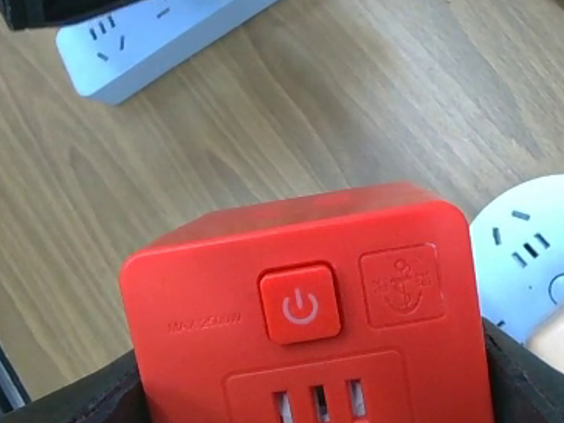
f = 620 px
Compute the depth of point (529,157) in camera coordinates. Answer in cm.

28.6 centimeters

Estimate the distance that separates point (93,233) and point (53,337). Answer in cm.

6.7 centimeters

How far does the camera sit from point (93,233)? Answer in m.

0.374 meters

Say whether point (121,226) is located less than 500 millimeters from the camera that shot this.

yep

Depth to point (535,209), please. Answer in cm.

25.5 centimeters

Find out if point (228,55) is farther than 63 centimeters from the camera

nope

